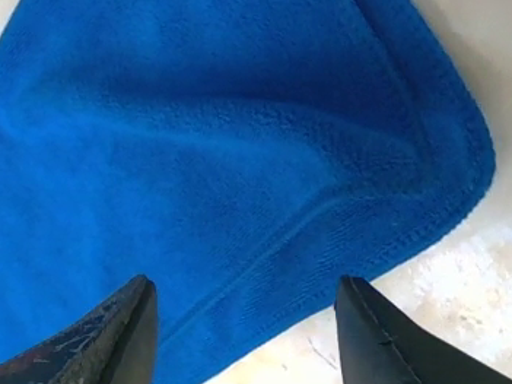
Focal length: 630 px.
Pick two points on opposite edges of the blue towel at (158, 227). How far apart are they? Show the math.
Actual size ≈ 16.1 cm
Edges: (19, 2), (239, 357)
Size in the image = √((239 - 19)² + (357 - 2)²) = 418 px
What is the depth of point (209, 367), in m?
0.273
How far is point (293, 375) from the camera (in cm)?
25.2
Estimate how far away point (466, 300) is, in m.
0.195
